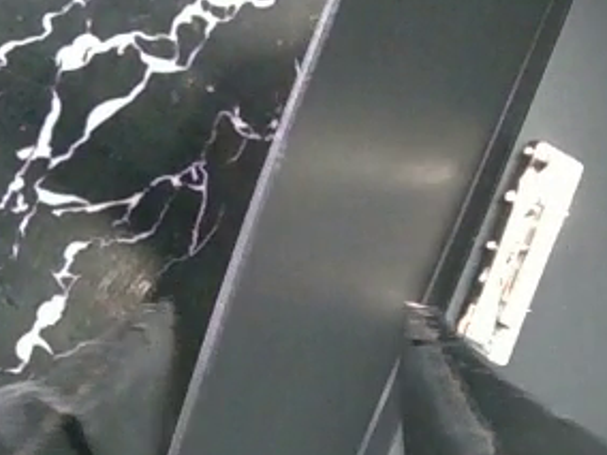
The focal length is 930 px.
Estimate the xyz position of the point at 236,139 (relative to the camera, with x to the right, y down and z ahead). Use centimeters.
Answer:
(-2.9, -3.8, 40.4)

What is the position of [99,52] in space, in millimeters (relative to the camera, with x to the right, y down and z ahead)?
(-87, -75, 398)

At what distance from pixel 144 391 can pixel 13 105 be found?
0.952 ft

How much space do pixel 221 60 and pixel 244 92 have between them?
0.058 feet

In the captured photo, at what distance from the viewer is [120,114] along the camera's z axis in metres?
0.40

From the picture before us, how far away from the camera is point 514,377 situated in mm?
411

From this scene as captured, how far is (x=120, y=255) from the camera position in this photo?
1.253 feet

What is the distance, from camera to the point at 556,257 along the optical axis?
1.404ft

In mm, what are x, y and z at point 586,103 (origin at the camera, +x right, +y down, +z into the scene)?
(139, -61, 451)

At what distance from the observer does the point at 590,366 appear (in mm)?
421

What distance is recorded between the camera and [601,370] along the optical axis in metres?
0.42

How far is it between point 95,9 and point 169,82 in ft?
0.15

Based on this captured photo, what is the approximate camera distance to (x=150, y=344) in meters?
0.13

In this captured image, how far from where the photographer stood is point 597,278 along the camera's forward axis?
0.43 meters

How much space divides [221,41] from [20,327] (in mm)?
150

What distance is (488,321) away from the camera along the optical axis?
411 millimetres
